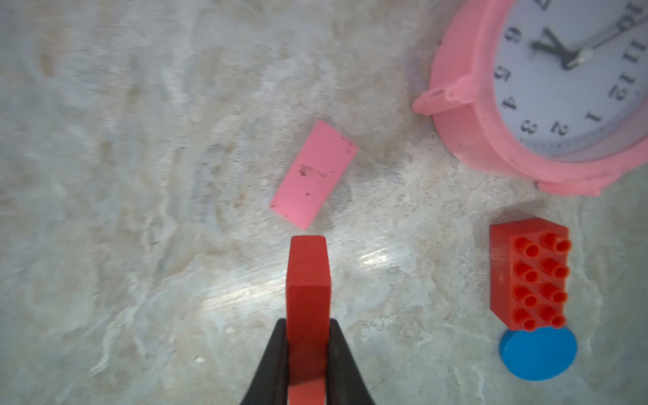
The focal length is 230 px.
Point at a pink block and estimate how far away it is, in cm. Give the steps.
Location: (327, 154)
Endpoints: (284, 217), (339, 133)
Size in the image = sqrt((339 - 284)^2 + (217 - 133)^2) = 100 px
Physical size ≈ 6.0 cm
Depth = focal length * physical size / size in the image = 230 * 6.0 / 100 = 13.8 cm
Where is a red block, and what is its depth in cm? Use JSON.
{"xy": [532, 243], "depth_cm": 13.6}
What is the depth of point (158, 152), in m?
0.162
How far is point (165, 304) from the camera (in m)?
0.191
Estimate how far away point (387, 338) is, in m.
0.184
